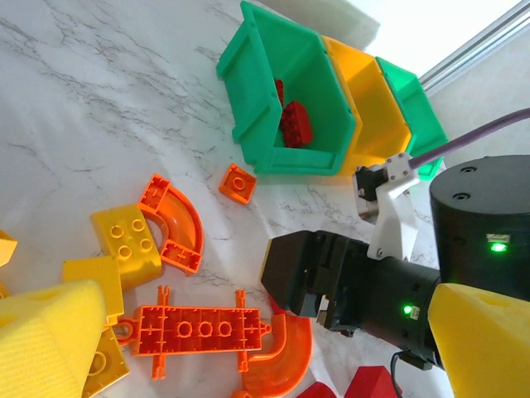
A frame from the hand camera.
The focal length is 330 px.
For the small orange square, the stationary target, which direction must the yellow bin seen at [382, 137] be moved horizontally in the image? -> left
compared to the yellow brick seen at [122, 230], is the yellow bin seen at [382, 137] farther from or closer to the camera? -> farther
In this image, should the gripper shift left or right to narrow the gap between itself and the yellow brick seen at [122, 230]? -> left
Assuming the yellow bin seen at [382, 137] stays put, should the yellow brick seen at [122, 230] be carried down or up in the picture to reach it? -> up
